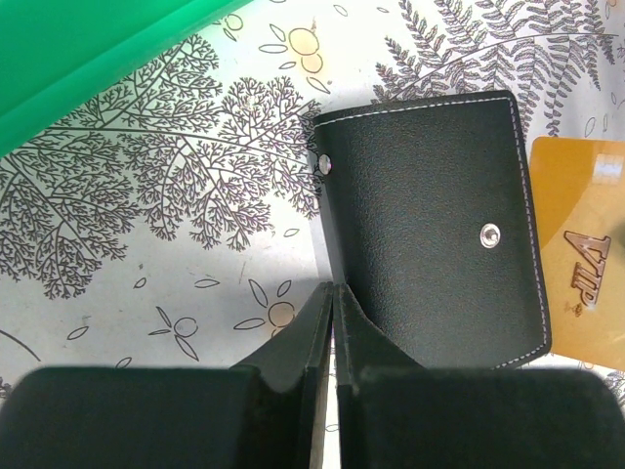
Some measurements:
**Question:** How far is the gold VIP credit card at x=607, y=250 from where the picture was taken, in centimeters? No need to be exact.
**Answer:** 15 centimeters

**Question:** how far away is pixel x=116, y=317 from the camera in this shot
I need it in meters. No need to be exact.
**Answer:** 0.13 meters

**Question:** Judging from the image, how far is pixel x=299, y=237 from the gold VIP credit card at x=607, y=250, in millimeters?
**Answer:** 113 millimeters

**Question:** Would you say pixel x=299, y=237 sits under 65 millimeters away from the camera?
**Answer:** no

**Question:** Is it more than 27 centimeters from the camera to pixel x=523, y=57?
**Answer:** no

